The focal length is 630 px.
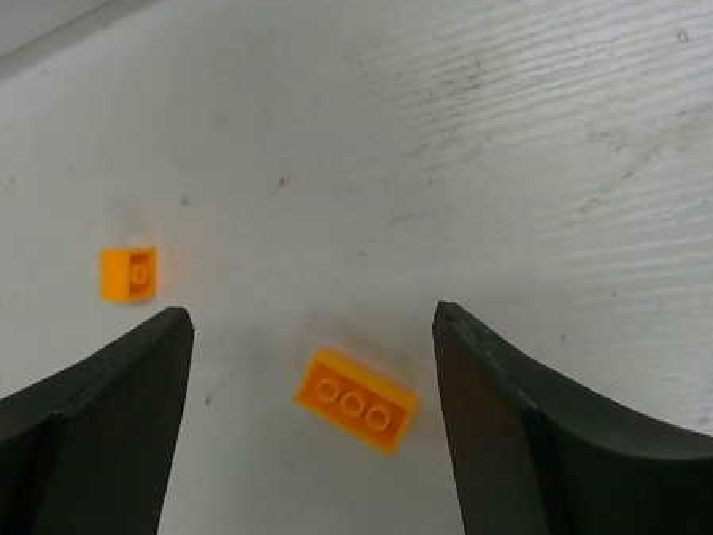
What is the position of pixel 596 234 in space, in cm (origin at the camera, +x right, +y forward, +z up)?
(6.2, 16.5, 0.9)

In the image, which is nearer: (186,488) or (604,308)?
(604,308)

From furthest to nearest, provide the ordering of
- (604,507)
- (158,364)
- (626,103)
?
(626,103)
(158,364)
(604,507)

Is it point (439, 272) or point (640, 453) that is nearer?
point (640, 453)

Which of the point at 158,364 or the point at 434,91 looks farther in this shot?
the point at 434,91

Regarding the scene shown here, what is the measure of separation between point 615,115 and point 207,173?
11.7 centimetres

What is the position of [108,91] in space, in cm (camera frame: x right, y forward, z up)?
(-8.0, 19.7, 5.7)

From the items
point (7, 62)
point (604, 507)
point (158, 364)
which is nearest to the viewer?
point (604, 507)

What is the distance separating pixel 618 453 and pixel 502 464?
30 millimetres

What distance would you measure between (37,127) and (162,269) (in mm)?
67

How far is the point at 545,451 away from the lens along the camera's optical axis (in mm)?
74

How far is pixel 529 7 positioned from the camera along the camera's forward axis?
6.44 inches

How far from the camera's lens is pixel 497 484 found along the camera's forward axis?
94mm

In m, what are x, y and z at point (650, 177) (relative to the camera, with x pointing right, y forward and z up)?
(0.075, 0.161, 0.023)

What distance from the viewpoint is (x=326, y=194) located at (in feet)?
0.60

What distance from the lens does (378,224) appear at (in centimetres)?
17.9

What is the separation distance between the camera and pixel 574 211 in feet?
0.55

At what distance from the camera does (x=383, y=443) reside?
175mm

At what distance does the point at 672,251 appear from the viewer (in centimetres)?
16.1

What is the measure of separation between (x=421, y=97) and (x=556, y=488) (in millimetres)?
125

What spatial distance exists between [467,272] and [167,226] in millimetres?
94

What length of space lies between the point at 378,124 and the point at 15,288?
13.9 cm

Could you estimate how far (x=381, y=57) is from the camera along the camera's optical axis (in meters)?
0.17
